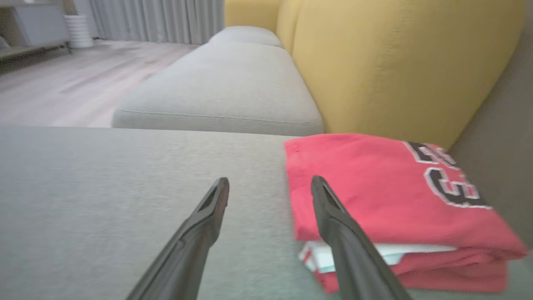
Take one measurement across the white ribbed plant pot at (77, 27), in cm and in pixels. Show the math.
Real size ≈ 34.9 cm
Edge pixels: (75, 15), (82, 47)
Size in pixels = sqrt((82 - 75)^2 + (47 - 15)^2) = 33 px
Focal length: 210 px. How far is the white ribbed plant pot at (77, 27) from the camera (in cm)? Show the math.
Depth = focal length * real size / size in pixels = 210 * 34.9 / 33 = 222.1 cm
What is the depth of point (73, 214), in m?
0.186
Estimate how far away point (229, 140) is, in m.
0.345
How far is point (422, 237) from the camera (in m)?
0.157
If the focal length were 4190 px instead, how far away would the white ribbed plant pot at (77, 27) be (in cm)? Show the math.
Depth = focal length * real size / size in pixels = 4190 * 34.9 / 33 = 4431.2 cm
